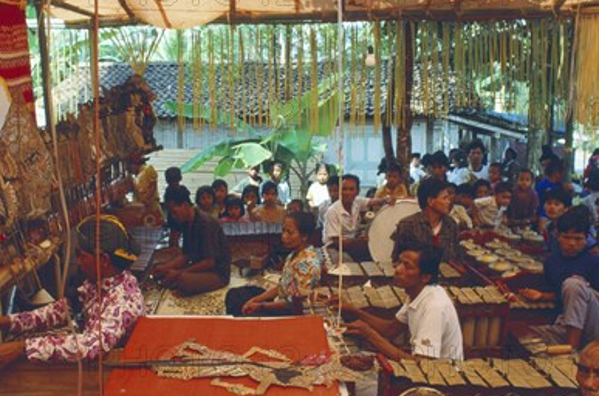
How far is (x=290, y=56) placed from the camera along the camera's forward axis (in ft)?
22.5

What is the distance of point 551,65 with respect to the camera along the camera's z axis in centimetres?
679

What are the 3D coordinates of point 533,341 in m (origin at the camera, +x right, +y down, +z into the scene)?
(1.54, 0.94, 4.61)

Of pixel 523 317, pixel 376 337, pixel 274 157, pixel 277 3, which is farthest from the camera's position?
pixel 274 157

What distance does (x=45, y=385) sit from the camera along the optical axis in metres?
2.80

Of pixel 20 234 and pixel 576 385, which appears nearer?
pixel 576 385

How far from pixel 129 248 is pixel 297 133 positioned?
812 cm

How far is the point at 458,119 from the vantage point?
1463 cm

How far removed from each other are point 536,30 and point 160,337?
5328mm

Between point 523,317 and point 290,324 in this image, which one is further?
point 523,317

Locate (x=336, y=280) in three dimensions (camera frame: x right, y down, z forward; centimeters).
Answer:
(28, 64, 520)

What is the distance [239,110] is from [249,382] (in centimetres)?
480

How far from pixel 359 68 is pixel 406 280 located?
3740 mm

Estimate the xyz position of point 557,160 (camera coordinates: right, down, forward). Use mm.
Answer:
(3114, -471, 8303)

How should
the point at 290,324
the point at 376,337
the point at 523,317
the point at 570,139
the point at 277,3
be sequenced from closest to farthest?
the point at 290,324 < the point at 376,337 < the point at 523,317 < the point at 277,3 < the point at 570,139

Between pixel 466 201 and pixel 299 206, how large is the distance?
2004 mm

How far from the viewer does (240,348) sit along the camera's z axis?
285 centimetres

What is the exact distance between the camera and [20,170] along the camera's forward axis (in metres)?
4.11

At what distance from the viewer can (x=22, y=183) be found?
4.11 metres

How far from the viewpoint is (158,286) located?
6.15 m

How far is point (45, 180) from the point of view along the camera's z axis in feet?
14.5

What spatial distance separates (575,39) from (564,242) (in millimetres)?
2442
